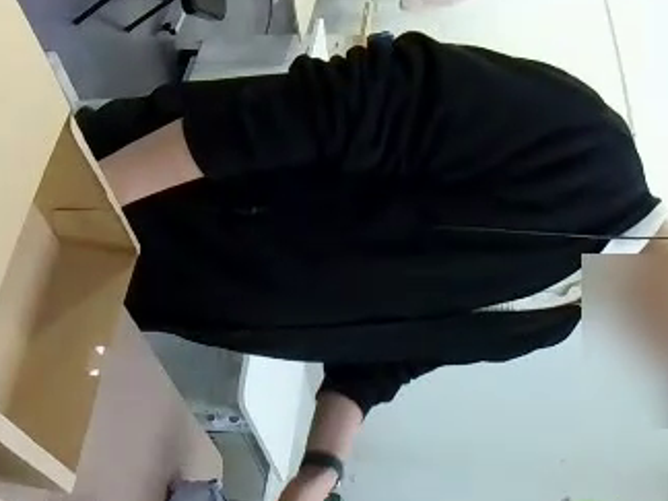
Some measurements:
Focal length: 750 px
Prompt: How much deeper does the point at <104, 339> sit in the image than the point at <1, 15> in cm?
Response: 21.0

Prompt: Less than 200 cm from the camera: is that where the point at <541, 215> is? Write 1 for yes and 0 for no.
Response: 1

Prompt: Need depth of the point at <110, 477> from the camera. [cm]
Response: 81.1

Prompt: Next, the distance between the point at <526, 289> and the point at <541, 215>. [cm]
Response: 9.5

